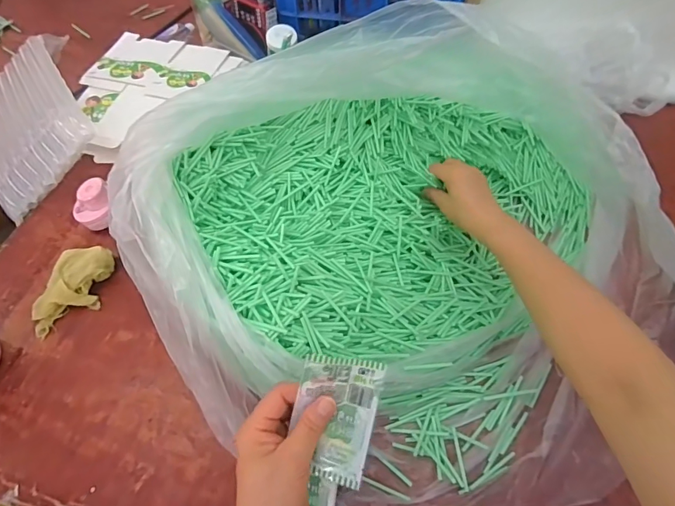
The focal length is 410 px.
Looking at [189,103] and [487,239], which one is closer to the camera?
[189,103]

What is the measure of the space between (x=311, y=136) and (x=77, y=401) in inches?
17.04

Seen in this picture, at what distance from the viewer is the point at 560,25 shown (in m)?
0.75

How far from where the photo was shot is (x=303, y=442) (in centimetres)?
32.6

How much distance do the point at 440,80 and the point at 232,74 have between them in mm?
290

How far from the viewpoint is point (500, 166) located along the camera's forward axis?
0.62 meters

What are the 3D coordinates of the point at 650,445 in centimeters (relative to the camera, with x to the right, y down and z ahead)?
(25.1, 15.3, 34.2)

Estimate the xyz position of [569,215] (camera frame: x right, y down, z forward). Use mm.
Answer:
(345, -57, 611)

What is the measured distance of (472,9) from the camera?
1.355ft

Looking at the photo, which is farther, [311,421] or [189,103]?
[189,103]

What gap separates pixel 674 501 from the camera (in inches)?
12.57

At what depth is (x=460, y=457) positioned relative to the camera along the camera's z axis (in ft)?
1.45

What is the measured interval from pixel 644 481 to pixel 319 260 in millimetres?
340

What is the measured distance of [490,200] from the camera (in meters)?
0.51

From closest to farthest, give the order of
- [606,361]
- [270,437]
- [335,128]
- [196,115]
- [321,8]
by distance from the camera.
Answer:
1. [270,437]
2. [606,361]
3. [196,115]
4. [335,128]
5. [321,8]

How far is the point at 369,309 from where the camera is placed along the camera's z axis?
0.46m

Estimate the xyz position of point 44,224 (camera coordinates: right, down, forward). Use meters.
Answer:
(-0.444, -0.044, 0.607)

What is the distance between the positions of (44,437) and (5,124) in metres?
0.49

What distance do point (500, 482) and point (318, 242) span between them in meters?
0.32

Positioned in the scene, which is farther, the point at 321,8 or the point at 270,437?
the point at 321,8

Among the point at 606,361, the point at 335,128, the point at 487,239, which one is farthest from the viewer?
the point at 335,128

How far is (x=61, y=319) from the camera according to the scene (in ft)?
1.74

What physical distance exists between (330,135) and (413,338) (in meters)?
0.29
